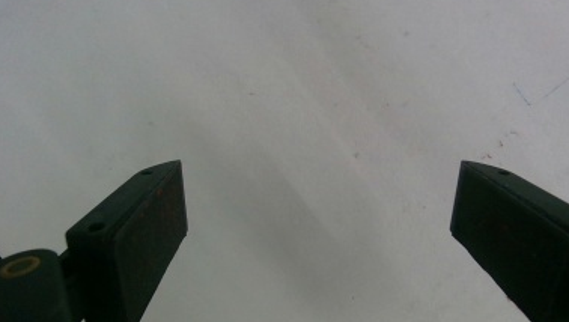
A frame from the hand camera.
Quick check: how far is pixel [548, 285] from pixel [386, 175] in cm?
10.0
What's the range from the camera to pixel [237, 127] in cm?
16.3
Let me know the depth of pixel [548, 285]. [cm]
6.5
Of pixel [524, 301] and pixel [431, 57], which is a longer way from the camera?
pixel [431, 57]
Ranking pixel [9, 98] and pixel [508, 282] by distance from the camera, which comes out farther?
pixel [9, 98]
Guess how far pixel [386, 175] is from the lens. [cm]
16.4
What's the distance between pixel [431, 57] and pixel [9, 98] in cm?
21.0
